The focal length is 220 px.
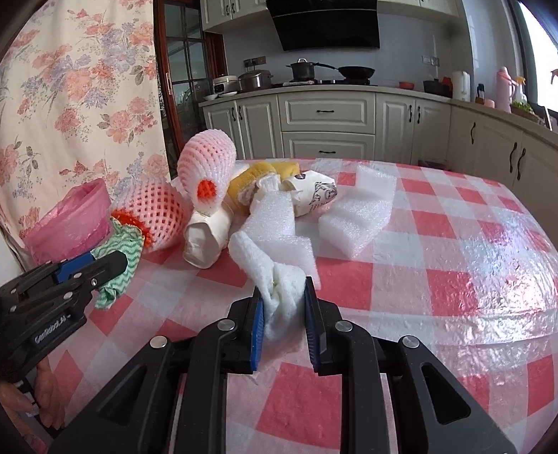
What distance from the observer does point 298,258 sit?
0.168 meters

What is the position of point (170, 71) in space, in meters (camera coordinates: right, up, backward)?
(-0.972, 1.379, -1.414)

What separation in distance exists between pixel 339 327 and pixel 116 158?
76.4 cm

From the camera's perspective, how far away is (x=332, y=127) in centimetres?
149.7

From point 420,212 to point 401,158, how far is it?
144.0cm

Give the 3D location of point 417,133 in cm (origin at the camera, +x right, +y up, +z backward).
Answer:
(99.2, 67.8, -124.4)

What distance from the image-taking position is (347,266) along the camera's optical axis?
0.203 meters

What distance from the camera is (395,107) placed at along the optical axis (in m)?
1.221

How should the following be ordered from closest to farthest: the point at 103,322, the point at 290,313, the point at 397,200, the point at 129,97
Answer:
the point at 290,313 → the point at 103,322 → the point at 397,200 → the point at 129,97

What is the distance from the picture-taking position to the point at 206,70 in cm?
189.1

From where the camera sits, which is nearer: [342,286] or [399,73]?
[342,286]

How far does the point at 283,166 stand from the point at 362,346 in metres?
0.318

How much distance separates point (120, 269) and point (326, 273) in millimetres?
181

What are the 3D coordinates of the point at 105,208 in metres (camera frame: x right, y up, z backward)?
(-0.340, 0.039, -0.333)

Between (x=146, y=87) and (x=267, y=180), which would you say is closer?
(x=267, y=180)

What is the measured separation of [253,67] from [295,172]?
2217 millimetres

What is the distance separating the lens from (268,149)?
5.935 feet

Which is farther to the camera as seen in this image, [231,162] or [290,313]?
[231,162]

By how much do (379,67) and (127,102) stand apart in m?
1.939

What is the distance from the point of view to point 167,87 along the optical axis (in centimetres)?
145.5

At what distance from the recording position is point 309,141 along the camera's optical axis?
1626mm

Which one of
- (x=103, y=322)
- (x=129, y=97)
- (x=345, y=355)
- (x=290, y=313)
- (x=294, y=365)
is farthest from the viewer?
(x=129, y=97)

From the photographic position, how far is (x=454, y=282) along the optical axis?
15.9cm
